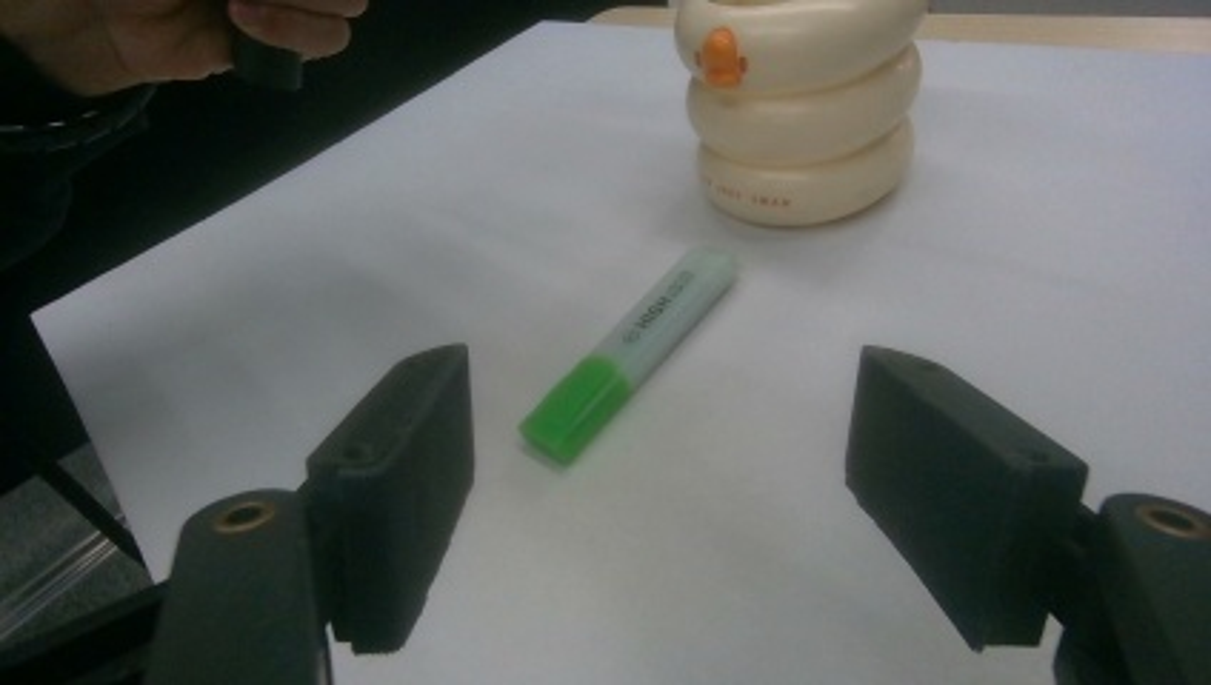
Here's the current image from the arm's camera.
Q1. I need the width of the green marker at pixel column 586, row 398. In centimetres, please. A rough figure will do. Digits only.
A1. 2

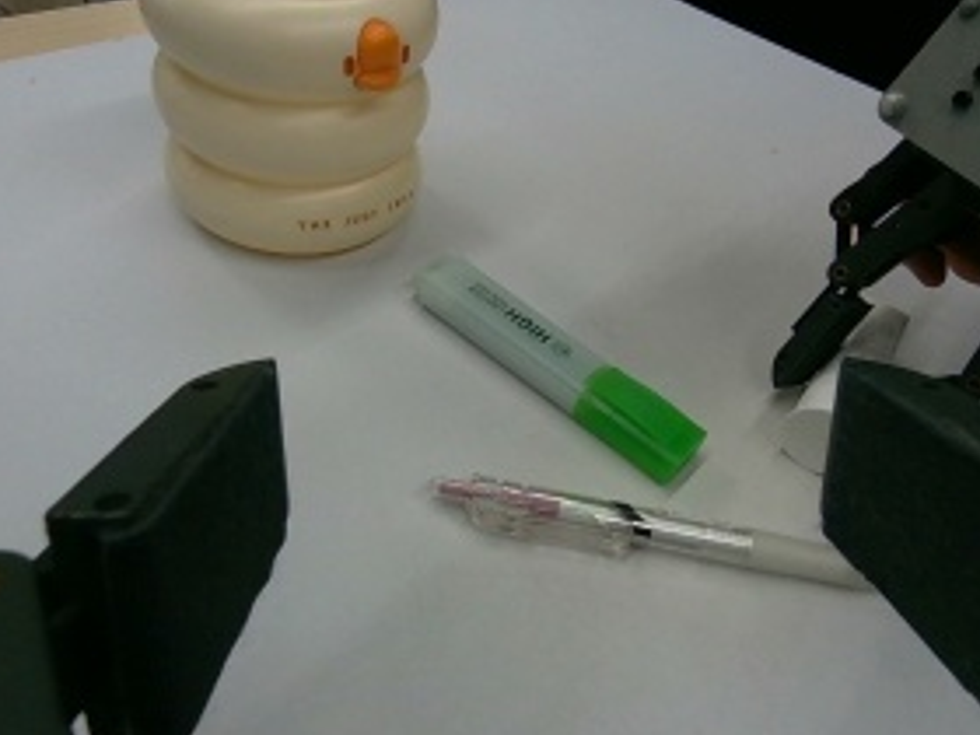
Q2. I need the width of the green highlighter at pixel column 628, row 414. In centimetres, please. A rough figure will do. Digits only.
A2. 2

